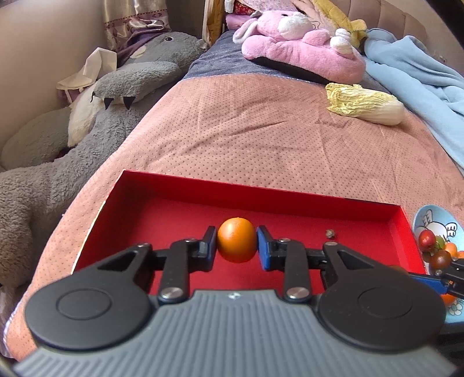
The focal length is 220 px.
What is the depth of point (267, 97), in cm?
39.9
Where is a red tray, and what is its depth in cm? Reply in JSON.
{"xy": [158, 210], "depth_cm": 21.0}
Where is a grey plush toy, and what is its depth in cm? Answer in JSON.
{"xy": [132, 84], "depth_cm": 60.2}
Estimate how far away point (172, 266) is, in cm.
7.7
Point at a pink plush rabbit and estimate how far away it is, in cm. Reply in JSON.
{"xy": [277, 36], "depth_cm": 50.5}
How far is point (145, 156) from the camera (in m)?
0.264
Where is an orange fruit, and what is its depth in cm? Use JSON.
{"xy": [237, 241], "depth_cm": 13.0}
